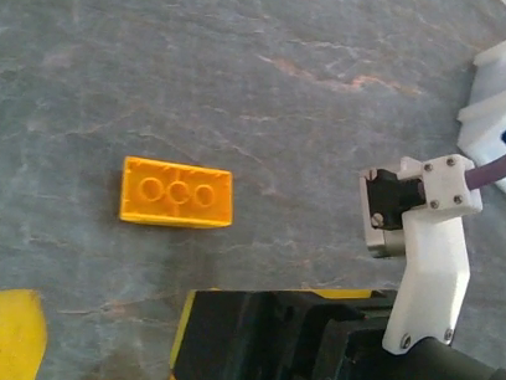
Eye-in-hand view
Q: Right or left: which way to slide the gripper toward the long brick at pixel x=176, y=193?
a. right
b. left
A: b
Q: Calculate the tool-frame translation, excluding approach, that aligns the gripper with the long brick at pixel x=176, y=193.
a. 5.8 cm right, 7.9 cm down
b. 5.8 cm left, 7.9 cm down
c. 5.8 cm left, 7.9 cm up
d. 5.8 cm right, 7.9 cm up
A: b
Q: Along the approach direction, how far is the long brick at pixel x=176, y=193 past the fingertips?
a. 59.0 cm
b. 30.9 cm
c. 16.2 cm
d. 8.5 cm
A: c
